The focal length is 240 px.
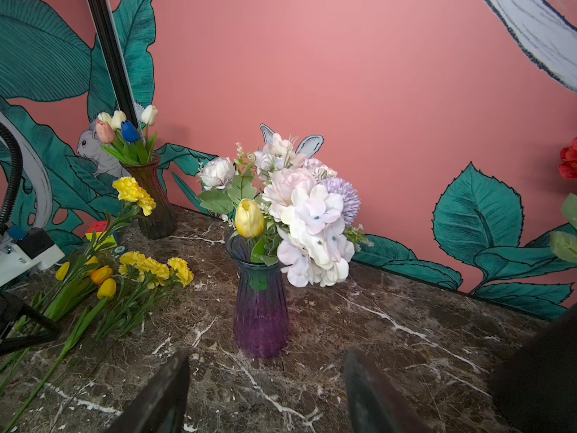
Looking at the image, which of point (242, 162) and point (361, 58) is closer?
point (242, 162)

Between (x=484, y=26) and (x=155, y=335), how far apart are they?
0.761 meters

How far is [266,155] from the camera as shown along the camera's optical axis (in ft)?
1.162

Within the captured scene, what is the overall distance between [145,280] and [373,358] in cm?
49.2

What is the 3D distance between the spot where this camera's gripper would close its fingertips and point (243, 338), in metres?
0.354

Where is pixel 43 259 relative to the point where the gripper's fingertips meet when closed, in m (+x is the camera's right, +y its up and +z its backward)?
(-0.308, 0.001, -0.187)

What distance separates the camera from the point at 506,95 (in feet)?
1.492

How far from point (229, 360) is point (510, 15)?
0.692 meters

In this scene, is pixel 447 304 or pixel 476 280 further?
pixel 476 280

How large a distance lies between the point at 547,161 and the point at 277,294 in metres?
0.521

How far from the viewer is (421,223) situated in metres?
0.599

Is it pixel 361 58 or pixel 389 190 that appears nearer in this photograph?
pixel 361 58

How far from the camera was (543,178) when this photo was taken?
486mm

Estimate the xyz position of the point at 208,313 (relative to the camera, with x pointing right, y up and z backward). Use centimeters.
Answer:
(-17.1, -19.3, -49.7)

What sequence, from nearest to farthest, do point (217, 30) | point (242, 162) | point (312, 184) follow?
point (312, 184) < point (242, 162) < point (217, 30)

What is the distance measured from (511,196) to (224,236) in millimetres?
658

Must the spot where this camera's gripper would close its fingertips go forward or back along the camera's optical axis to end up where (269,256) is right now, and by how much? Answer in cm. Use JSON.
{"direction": "forward", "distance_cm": 20.4}

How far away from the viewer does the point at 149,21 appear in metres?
0.595

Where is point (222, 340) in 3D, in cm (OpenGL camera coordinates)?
(-13.0, -22.4, -45.2)

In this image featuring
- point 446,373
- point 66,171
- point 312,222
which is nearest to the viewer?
point 312,222

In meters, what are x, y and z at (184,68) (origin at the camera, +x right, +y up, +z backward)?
(-0.278, 0.363, -0.624)

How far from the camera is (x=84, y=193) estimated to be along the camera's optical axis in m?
0.661

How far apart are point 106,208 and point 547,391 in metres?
1.040

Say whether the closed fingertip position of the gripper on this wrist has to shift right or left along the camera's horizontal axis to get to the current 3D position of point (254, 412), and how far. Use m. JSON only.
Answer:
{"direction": "left", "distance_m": 0.045}

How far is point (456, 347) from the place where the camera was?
48.6 cm

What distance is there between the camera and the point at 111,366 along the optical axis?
15.41 inches

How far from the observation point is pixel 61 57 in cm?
55.2
